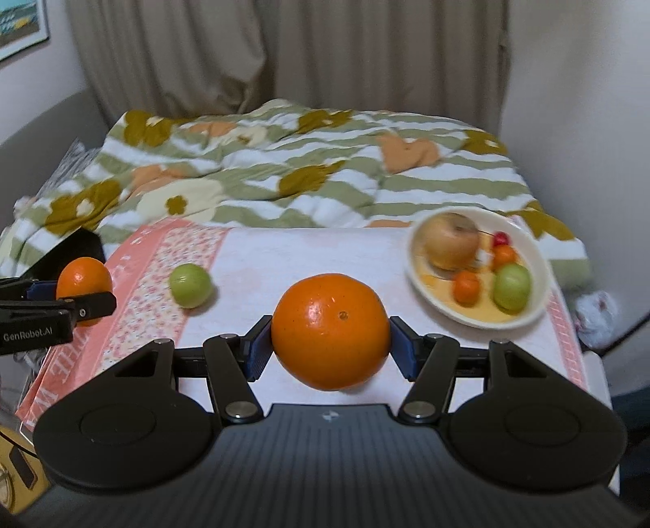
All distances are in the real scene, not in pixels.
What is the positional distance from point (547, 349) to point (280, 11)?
1.43 meters

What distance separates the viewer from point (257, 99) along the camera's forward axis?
4.243ft

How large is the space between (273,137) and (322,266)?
84.3 centimetres

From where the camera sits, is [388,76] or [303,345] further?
[388,76]

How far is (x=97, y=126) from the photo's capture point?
1219 mm

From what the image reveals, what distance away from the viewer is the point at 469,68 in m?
1.12

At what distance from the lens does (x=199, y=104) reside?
125.2cm

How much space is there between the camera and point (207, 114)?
4.258 ft

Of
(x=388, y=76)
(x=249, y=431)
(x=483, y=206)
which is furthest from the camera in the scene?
(x=388, y=76)

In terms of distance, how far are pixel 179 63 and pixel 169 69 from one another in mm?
65

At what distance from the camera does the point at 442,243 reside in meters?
0.32

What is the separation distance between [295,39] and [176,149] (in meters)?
0.72

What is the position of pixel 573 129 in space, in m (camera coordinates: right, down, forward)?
(0.764, -0.386, 0.657)

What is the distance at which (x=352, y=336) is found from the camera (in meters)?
0.12

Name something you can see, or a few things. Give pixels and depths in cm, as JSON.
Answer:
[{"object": "bowl", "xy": [540, 260], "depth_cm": 33.2}]

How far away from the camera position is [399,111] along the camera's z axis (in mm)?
1350

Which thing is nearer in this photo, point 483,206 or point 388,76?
point 483,206

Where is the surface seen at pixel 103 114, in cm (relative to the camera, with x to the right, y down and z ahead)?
(-129.1, -79.0, 124.4)
